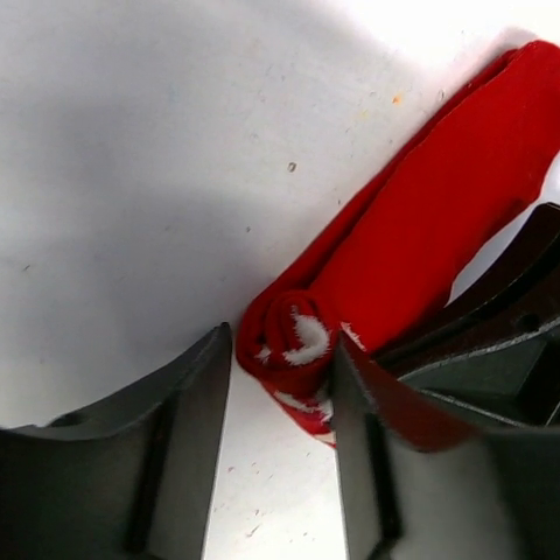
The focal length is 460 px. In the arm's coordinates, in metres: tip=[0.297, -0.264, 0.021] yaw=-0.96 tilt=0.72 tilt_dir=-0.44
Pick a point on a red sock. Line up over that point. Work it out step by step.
Red sock: pixel (380, 268)
Going straight down, the gripper lands at: (278, 337)
Error right in the image ≈ 0.047 m
Error up in the image ≈ 0.009 m
Image right, in the arm's axes = (cos(yaw), sin(yaw)) = (cos(-0.96), sin(-0.96)) = (0.574, -0.819)
Image up, in the arm's axes = (-sin(yaw), cos(yaw)) = (0.819, 0.574)
Move = error right × image right + error up × image up = 0.047 × (0.574, -0.819) + 0.009 × (0.819, 0.574) = (0.034, -0.033) m
New position = tip + move = (0.297, -0.264) + (0.034, -0.033) = (0.331, -0.297) m
Distance to move = √(0.034² + (-0.033)²) = 0.047 m
Lined up before the move (within 0.02 m)? 0.047 ≥ 0.02, so no
